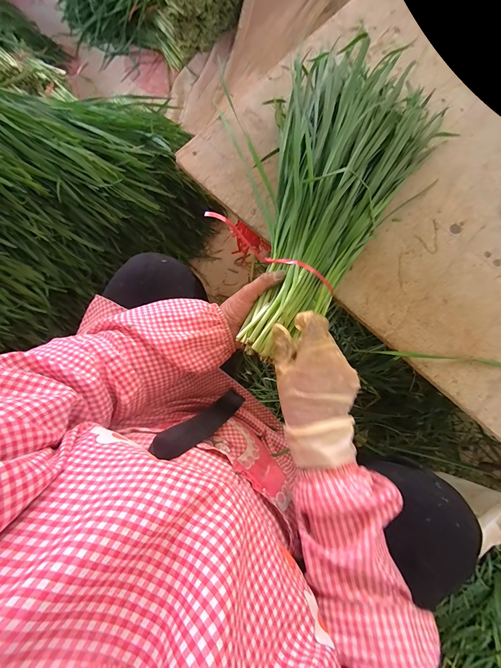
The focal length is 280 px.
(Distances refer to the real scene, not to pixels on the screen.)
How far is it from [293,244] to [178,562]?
12.80 inches

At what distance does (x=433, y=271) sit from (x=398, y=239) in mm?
73

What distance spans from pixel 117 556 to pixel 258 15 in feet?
4.617

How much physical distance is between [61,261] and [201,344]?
371 millimetres

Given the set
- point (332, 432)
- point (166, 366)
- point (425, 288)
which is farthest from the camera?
point (425, 288)

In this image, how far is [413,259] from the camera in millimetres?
444

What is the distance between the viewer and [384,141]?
39.2 cm

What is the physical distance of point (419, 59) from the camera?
1.681ft

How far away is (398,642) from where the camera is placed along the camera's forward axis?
205 millimetres

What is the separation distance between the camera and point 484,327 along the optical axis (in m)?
0.425

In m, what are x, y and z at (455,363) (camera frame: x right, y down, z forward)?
(0.299, 0.043, 0.415)

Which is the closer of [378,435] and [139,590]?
[139,590]

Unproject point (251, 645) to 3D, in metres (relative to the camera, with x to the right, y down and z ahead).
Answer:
(0.001, 0.170, 0.155)

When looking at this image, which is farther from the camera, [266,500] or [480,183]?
[480,183]

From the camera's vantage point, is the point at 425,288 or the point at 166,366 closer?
the point at 166,366

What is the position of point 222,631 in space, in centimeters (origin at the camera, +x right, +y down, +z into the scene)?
(-1.4, 14.3, 13.7)

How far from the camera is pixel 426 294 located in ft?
1.420

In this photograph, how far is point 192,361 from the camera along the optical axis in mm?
342

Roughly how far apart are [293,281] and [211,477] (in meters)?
0.232

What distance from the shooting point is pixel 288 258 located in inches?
14.10

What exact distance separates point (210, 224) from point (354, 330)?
0.512m

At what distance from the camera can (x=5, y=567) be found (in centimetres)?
13.3

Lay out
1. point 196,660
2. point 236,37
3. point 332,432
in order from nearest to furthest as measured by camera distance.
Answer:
point 196,660 → point 332,432 → point 236,37
